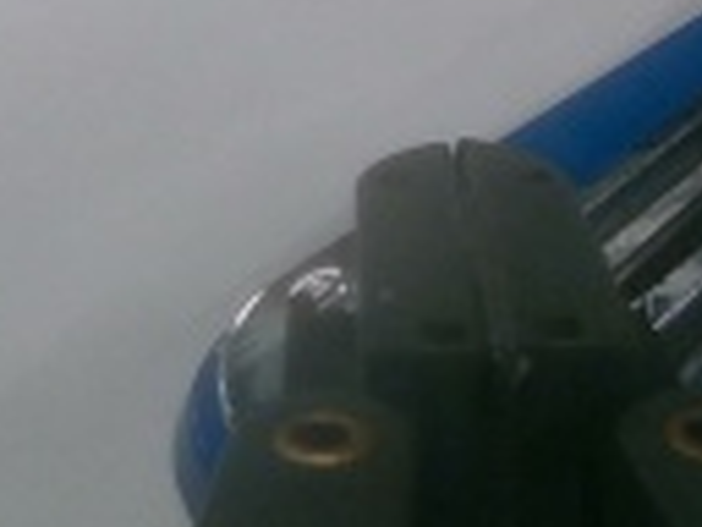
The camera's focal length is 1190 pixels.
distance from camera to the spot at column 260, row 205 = 155 mm.
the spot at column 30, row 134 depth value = 160 mm.
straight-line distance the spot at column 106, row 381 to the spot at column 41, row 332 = 11 mm.
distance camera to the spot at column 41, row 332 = 142 mm.
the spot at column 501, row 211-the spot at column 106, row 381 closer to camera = The spot at column 501, row 211.
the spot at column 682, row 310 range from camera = 98 mm.
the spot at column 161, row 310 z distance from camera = 145 mm.
